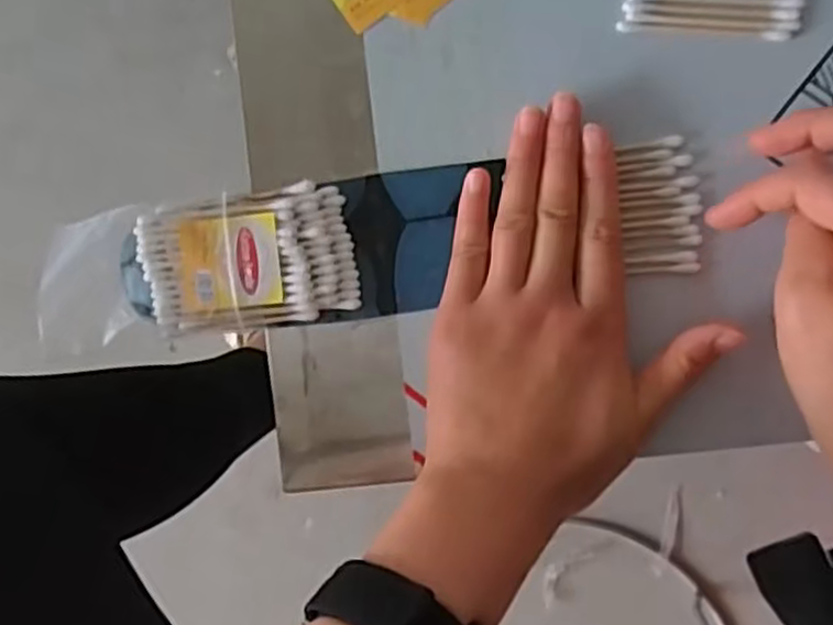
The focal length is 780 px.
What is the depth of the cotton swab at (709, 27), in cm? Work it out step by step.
Edges: (615, 26), (800, 30)
Actual size: about 7.8 cm
Size in the image = sqrt((800 - 615)^2 + (30 - 26)^2) = 185 px
Distance from the camera = focal length * actual size / size in the image = 780 * 7.8 / 185 = 32.9 cm
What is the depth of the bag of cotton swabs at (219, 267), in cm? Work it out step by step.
Edges: (37, 292), (353, 249)
Actual size: about 14.0 cm
Size in the image = sqrt((353 - 37)^2 + (292 - 249)^2) = 319 px
Distance from the camera = focal length * actual size / size in the image = 780 * 14.0 / 319 = 34.2 cm
